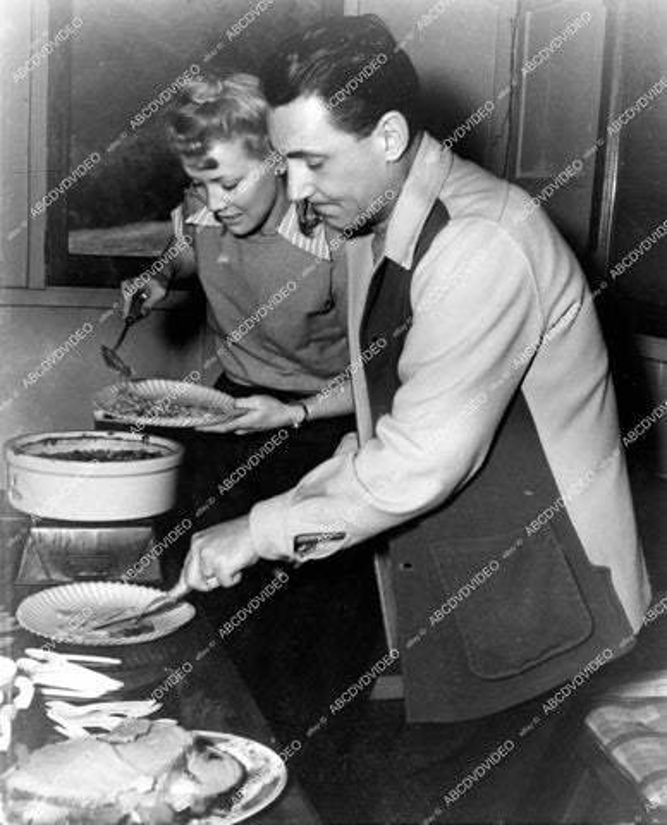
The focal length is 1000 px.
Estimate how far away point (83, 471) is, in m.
2.025
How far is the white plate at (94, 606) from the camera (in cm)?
172.5
